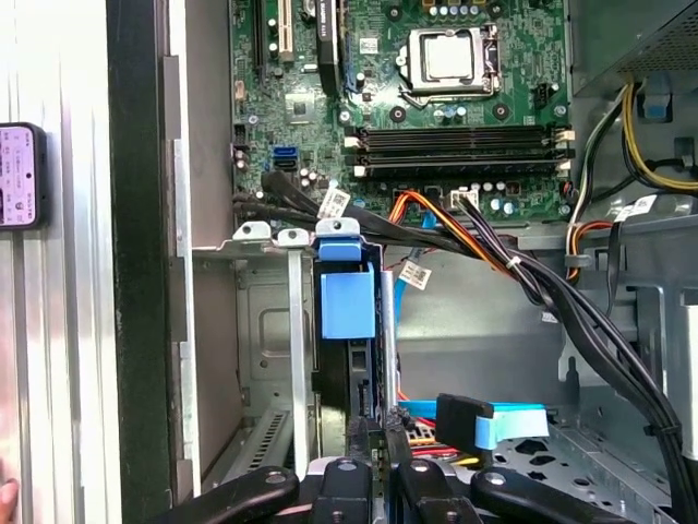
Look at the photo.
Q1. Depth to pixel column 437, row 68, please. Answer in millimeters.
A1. 308 millimeters

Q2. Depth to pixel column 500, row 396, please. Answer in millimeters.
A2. 328 millimeters

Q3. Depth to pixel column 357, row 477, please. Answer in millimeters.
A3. 110 millimeters

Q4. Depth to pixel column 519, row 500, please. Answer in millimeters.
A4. 98 millimeters

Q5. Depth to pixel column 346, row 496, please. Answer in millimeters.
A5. 100 millimeters

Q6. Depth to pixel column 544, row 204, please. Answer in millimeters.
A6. 314 millimeters

